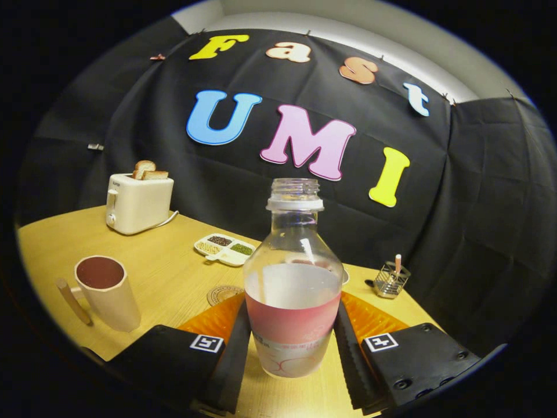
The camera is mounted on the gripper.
* **point (416, 98) distance from viewpoint (millimeters):** 649
* **point (381, 174) range from camera (millimeters):** 712
* **point (241, 331) depth from viewpoint (millimeters):** 85
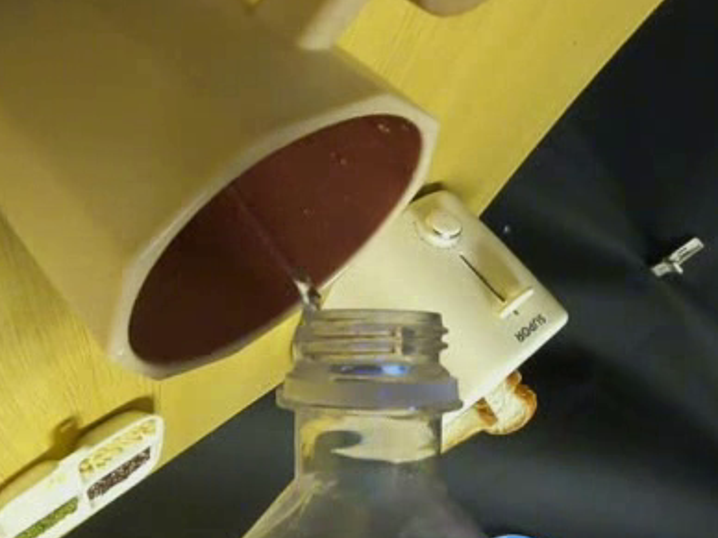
* **point (618, 106) distance from viewpoint (millimeters):** 967
* **point (372, 503) range from camera (millimeters):** 93
* **point (659, 370) depth from viewpoint (millimeters):** 968
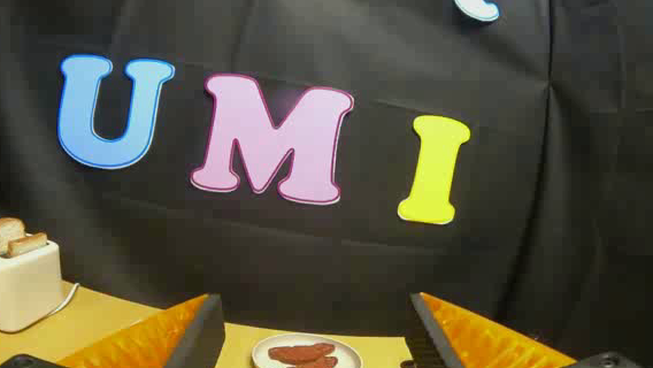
* **point (276, 319) distance from viewpoint (millimeters):** 845
* **point (512, 58) range from camera (millimeters):** 893
* **point (24, 196) depth from viewpoint (millimeters):** 754
